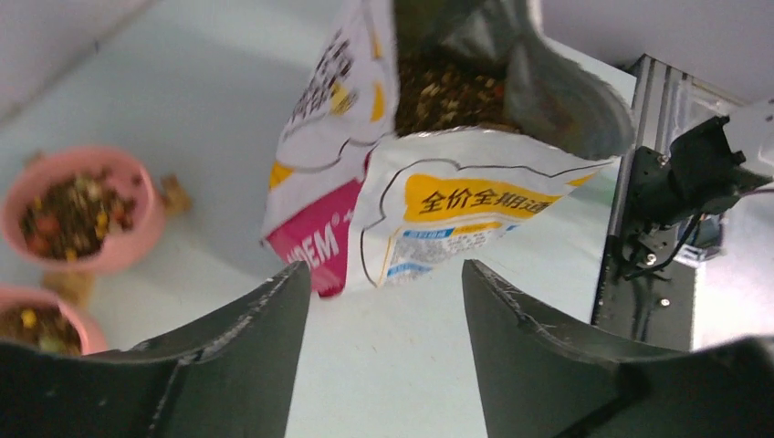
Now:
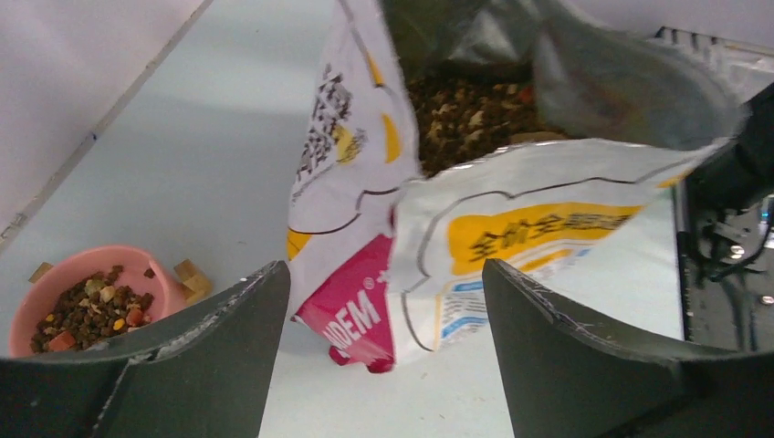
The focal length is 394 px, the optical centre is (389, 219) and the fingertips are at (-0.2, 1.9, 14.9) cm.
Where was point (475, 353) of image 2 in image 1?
[411, 299]
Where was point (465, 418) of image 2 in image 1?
[394, 355]
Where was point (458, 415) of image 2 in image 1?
[388, 351]
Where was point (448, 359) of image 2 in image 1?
[388, 297]
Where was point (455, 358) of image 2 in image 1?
[394, 297]
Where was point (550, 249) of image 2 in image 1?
[485, 219]
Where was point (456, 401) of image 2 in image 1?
[389, 337]
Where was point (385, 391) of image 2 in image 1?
[330, 316]
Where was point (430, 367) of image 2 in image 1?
[372, 300]
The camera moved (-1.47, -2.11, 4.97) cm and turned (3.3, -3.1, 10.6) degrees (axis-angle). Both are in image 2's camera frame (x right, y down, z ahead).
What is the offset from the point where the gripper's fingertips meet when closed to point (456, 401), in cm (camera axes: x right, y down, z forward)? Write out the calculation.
Same point in image 1: (389, 337)
Lens distortion: small
Corrected for the turn = (389, 337) rotated by (-3.3, 3.1, -10.6) degrees = (435, 358)
Parallax in y = 358 - 401 = -43 px
Pixels from centre = 358 - 219 = 139 px
Depth = (focal length × move down - pixels from centre × move ahead) / parallax = (394 × (-2.11) - 139 × 4.97) / (-43) = (-831.34 - 690.83) / (-43) = -1522.17 / (-43) = 35.4 cm
Right of the camera = (x - centre x) × depth / focal length = (456 - 389) × 35.4 / 394 = 6.0 cm
Down from the camera = (y - centre y) × depth / focal length = (401 - 219) × 35.4 / 394 = 16.4 cm
Offset = (right, down, depth) - fingertips = (6.0, 16.4, 35.4) - (-0.2, 1.9, 14.9) = (6.2, 14.5, 20.5) cm
Between the fingers? no
